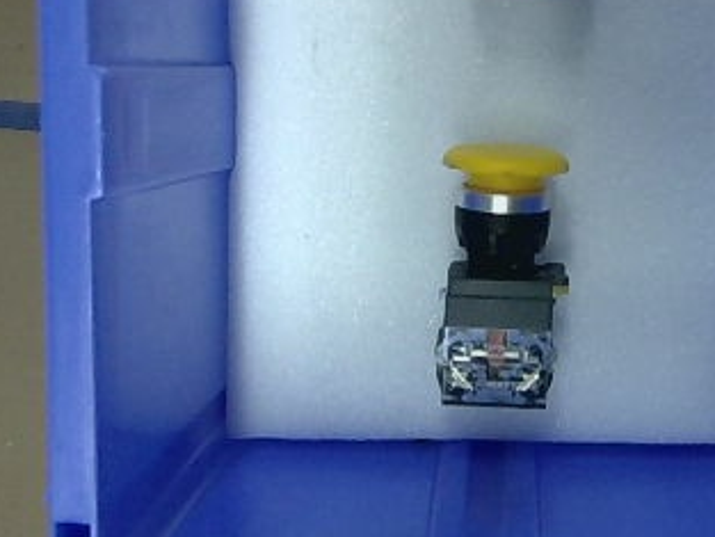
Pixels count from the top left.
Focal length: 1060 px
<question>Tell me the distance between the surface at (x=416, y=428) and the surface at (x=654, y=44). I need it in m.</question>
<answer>0.15 metres</answer>
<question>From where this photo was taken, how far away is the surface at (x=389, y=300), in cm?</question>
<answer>35 centimetres</answer>
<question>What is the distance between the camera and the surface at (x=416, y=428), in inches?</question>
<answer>14 inches</answer>
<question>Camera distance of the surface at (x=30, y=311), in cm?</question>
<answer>40 centimetres</answer>
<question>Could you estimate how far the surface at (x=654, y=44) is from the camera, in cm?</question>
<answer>33 centimetres</answer>
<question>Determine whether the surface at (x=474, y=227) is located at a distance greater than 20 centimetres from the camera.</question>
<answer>yes</answer>
